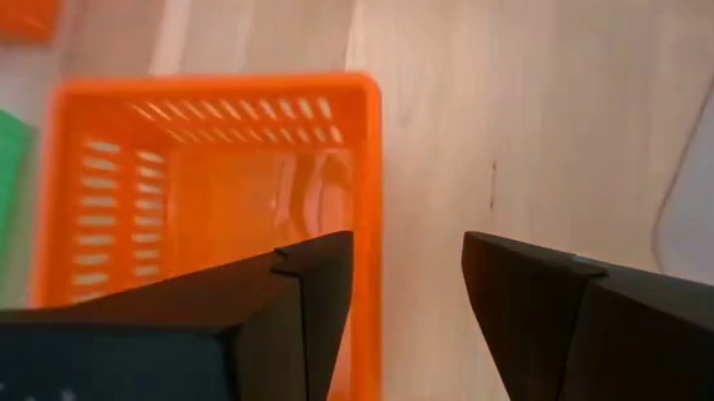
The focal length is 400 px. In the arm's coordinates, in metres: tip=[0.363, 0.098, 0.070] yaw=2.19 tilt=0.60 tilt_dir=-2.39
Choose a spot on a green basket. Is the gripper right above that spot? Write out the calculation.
Green basket: at (1, 134)
Going straight down, the gripper lands at: (412, 263)
Error right in the picture ≈ -0.171 m
Error up in the picture ≈ 0.053 m
Picture right, in the arm's axes = (cos(yaw), sin(yaw)) = (cos(2.19), sin(2.19)) = (-0.580, 0.814)
Picture up, in the arm's axes = (-sin(yaw), cos(yaw)) = (-0.814, -0.580)
Move = error right · picture right + error up · picture up = -0.171 · (-0.580, 0.814) + 0.053 · (-0.814, -0.580) = (0.056, -0.170) m
Goal = tip + move = (0.363, 0.098) + (0.056, -0.170) = (0.419, -0.072) m
Distance to move = √(0.056² + (-0.170)²) = 0.179 m
Lined up (within 0.02 m)? 0.179 ≥ 0.02, so no
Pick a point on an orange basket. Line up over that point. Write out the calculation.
Orange basket: at (209, 170)
Going straight down, the gripper lands at: (412, 263)
Error right in the picture ≈ -0.092 m
Error up in the picture ≈ 0.042 m
Picture right, in the arm's axes = (cos(yaw), sin(yaw)) = (cos(2.19), sin(2.19)) = (-0.580, 0.814)
Picture up, in the arm's axes = (-sin(yaw), cos(yaw)) = (-0.814, -0.580)
Move = error right · picture right + error up · picture up = -0.092 · (-0.580, 0.814) + 0.042 · (-0.814, -0.580) = (0.019, -0.099) m
Goal = tip + move = (0.363, 0.098) + (0.019, -0.099) = (0.382, -0.001) m
Distance to move = √(0.019² + (-0.099)²) = 0.101 m
Lined up to begin with (within 0.02 m)? 0.101 ≥ 0.02, so no
